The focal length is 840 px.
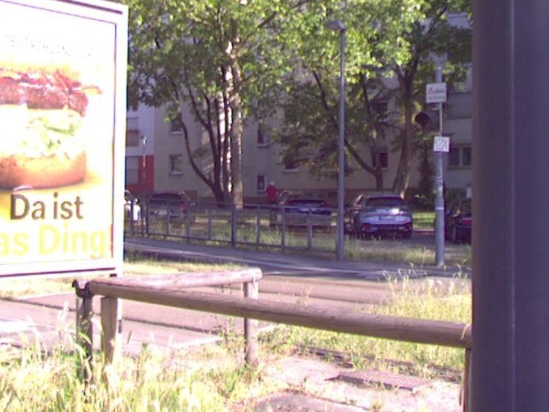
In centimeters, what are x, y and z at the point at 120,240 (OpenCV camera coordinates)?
(-115, 25, 620)

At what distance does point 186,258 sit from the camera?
53.5 ft

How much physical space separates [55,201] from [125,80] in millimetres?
1111

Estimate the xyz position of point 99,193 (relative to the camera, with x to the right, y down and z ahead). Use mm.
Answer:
(-1287, -89, 6092)

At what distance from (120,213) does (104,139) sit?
1.82 ft

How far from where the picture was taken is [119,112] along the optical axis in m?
6.14

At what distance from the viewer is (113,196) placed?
611 centimetres

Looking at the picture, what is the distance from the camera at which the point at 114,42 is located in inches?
243

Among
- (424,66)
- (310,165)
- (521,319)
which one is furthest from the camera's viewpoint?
(310,165)

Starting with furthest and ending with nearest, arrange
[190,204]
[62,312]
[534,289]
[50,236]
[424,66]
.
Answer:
[424,66]
[190,204]
[534,289]
[62,312]
[50,236]

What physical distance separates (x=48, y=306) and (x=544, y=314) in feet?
18.7

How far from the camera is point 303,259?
662 inches

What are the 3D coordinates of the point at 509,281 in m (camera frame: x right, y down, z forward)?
(3.31, 1.02, 12.12)

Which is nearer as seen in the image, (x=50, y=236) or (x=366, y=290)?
(x=50, y=236)

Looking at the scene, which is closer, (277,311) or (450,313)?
(450,313)

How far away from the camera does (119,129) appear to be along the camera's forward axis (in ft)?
20.3

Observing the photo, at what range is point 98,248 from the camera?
6.07 m

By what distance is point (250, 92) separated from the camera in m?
36.3

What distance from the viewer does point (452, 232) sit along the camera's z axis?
2526cm

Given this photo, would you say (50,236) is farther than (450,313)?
No

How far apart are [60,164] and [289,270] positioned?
9.69 meters

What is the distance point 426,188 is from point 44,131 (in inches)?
1613

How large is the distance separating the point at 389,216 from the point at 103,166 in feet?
67.3
